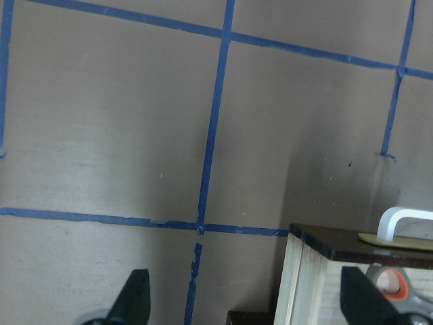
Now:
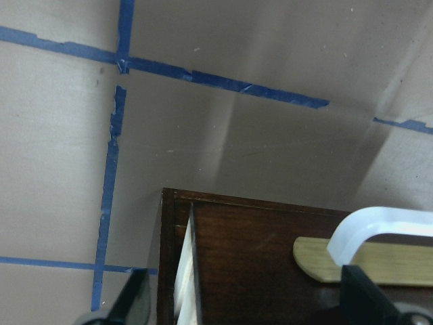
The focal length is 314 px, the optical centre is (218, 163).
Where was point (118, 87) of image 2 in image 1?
[197, 244]
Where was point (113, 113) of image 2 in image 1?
[193, 261]
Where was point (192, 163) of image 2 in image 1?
[246, 290]
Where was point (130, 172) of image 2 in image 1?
[204, 303]
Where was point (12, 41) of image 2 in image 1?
[136, 225]
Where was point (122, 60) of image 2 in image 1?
[200, 227]
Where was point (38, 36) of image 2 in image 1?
[151, 220]
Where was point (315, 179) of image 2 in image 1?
hidden
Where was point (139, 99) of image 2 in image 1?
[210, 249]
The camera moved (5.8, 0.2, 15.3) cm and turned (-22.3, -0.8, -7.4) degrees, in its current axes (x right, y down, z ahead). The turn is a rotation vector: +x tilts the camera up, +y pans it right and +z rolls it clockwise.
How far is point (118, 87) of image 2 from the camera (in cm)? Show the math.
Same point in image 1: (197, 244)
Lens distortion: small
Without the rotation = (197, 244) rotated by (22.3, 0.8, 7.4) degrees = (200, 117)
Shift in x = 200 - 118 = 82 px
Pixels from centre = 200 - 218 = -18 px
Depth = (focal length * move right - pixels from centre * move ahead) / shift = (314 * 5.8 - (-18) * 15.3) / 82 = (1821.2 - (-275.4)) / 82 = 2096.6 / 82 = 25.6 cm
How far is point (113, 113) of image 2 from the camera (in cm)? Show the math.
Same point in image 1: (193, 261)
Lens distortion: small
Without the rotation = (193, 261) rotated by (22.3, 0.8, 7.4) degrees = (194, 132)
Shift in x = 194 - 113 = 81 px
Pixels from centre = 194 - 218 = -24 px
Depth = (focal length * move right - pixels from centre * move ahead) / shift = (314 * 5.8 - (-24) * 15.3) / 81 = (1821.2 - (-367.2)) / 81 = 2188.4 / 81 = 27.0 cm
